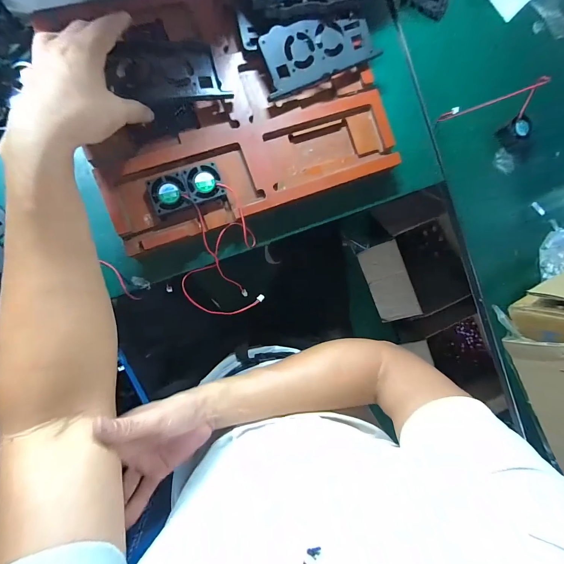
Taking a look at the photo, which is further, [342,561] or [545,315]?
[545,315]

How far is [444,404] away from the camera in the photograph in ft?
0.920

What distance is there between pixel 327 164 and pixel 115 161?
0.806 feet

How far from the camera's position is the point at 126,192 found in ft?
1.083

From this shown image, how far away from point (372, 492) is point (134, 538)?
233 mm

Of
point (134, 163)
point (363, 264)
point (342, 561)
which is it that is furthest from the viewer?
point (363, 264)

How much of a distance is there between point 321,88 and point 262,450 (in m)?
0.449

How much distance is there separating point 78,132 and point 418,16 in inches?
18.36

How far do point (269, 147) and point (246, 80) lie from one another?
8.1 cm

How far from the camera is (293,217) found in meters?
0.528

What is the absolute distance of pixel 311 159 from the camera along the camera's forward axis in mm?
369

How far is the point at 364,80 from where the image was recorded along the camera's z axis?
36.9 centimetres

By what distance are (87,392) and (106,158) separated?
240 mm

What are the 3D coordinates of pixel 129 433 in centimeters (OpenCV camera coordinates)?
(-13.3, 13.1, 26.3)

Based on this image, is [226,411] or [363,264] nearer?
[226,411]

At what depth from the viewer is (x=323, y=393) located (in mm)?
360

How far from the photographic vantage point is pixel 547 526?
207 mm

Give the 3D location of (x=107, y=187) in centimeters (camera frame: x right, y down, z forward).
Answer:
(-18.9, -10.3, 32.2)

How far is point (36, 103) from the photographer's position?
0.714 ft

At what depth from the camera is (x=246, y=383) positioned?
1.168 feet

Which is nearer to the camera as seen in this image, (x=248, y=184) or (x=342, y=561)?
(x=342, y=561)

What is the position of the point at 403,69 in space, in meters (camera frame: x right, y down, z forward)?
(0.168, -0.295, 0.406)

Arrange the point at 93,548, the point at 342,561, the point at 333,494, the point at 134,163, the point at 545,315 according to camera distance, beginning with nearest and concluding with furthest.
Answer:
the point at 93,548
the point at 342,561
the point at 333,494
the point at 134,163
the point at 545,315
